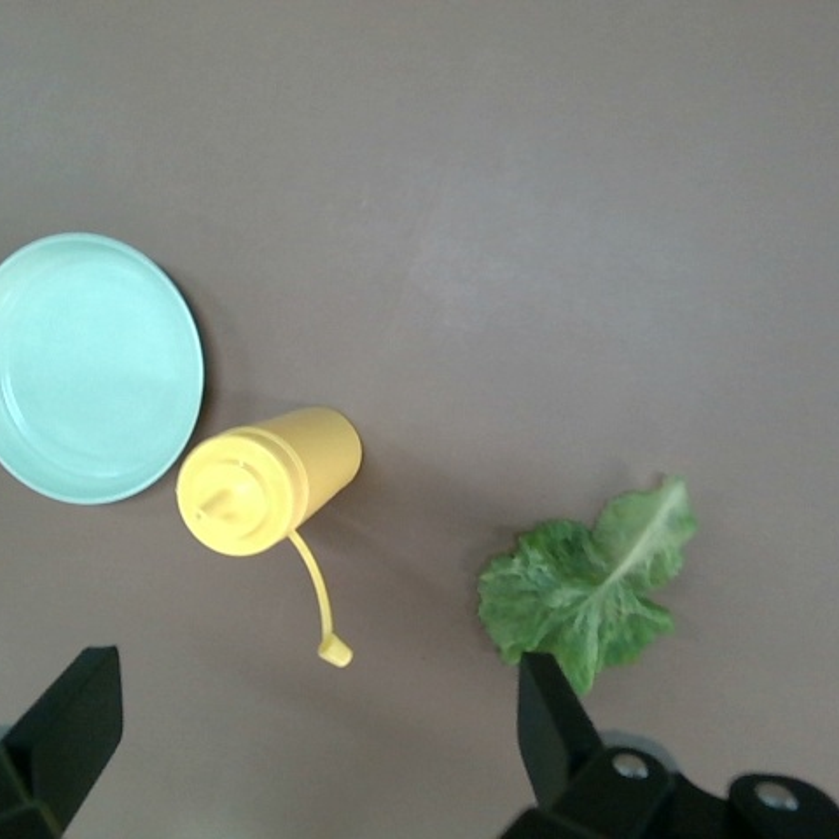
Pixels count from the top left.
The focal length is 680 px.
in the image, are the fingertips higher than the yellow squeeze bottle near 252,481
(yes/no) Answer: No.
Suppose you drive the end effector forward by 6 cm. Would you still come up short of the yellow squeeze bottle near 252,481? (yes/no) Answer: Yes.
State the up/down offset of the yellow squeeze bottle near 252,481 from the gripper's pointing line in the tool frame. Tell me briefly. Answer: I'd say 1.6 cm up.
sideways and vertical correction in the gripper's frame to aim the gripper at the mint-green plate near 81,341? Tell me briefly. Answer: Shift 20.7 cm to the left and 8.0 cm up.
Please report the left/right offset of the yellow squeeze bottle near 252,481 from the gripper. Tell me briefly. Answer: Something like 4.2 cm to the left.
